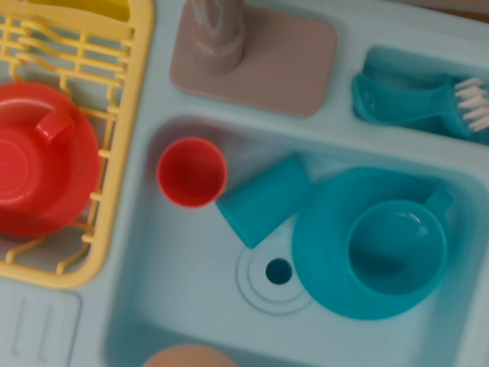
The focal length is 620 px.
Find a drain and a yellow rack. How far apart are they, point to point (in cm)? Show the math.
Drain: at (268, 284), depth ≈ 42.3 cm
Yellow rack: at (81, 46), depth ≈ 38.5 cm
Offset across the image ≈ 19.2 cm
Depth offset = 42.3 − 38.5 = 3.8 cm
Straight-line distance = √(offset across the image² + depth offset²) = √(19.2² + 3.8²) = 19.6 cm
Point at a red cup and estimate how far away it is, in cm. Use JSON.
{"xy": [192, 168], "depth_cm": 41.4}
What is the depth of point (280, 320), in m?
0.425
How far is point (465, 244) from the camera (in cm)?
37.9
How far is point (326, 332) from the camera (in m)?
0.423
